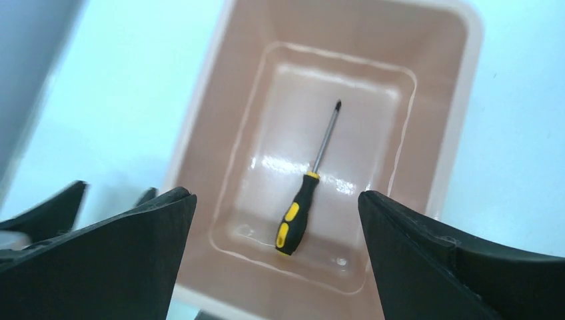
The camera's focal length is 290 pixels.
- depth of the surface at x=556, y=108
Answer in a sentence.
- Relative to the camera, the surface at x=556, y=108 sits at a depth of 0.329m.
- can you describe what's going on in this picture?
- a gripper with black fingers is looking down into a pale pinkish container on a light surface. inside the container there's a single screwdriver with a black and yellow handle and a metal shaft. nothing is being held between the fingers.
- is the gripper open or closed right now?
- the gripper is open, with a wide gap between its two black fingers.
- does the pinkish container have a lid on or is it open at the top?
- it's open at the top, with no lid on it.
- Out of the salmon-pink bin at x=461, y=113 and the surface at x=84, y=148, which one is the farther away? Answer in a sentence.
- Comparing how far the salmon-pink bin at x=461, y=113 and the surface at x=84, y=148 are from the camera, the farther is the surface at x=84, y=148.
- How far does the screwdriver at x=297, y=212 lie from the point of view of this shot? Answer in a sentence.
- Seen from the camera, the screwdriver at x=297, y=212 lies at a depth of 0.336m.
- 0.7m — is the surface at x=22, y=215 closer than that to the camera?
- Yes
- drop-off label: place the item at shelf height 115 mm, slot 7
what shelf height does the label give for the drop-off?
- the label gives a shelf height of 115 mm.
